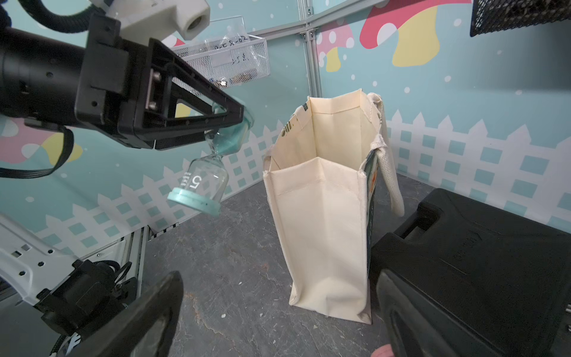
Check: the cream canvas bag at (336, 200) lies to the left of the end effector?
Nope.
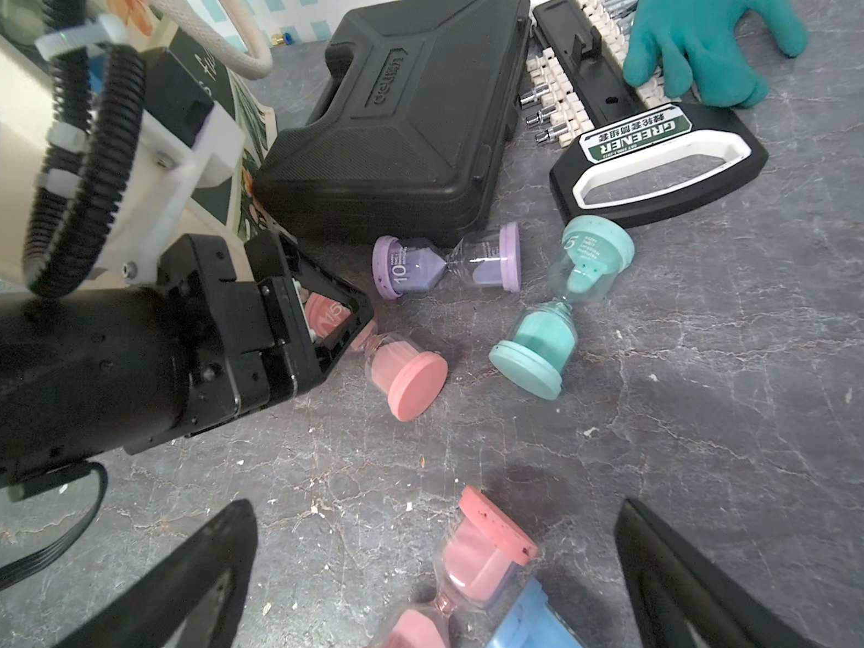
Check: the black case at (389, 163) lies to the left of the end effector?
Yep.
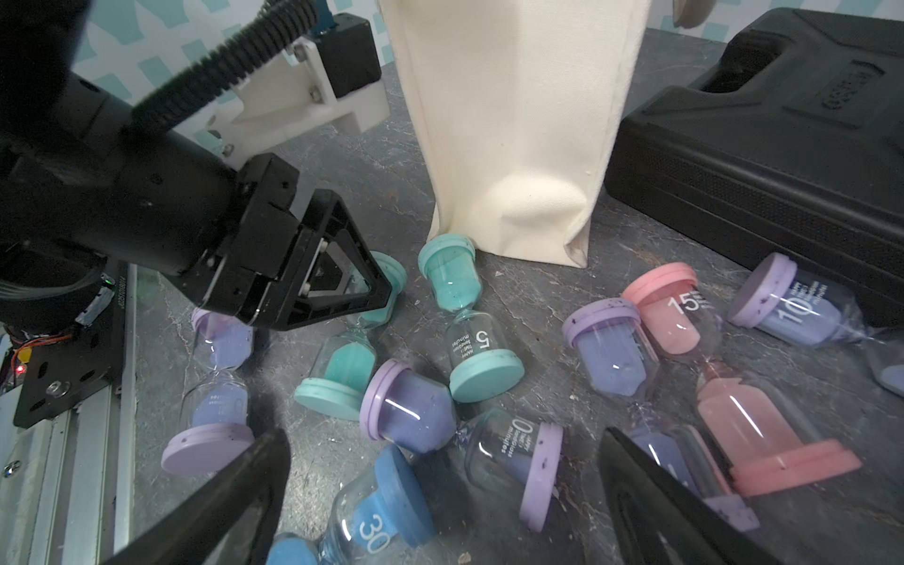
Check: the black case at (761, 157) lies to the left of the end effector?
Nope.
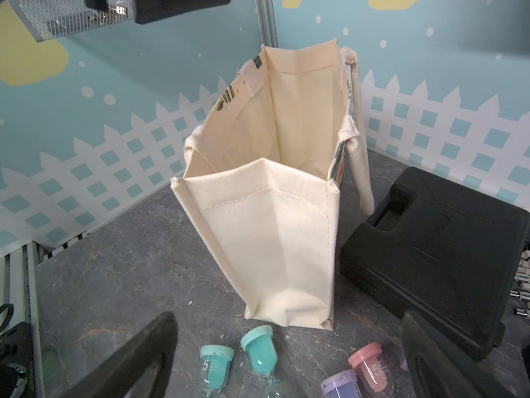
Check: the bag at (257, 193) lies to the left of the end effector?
Yep.
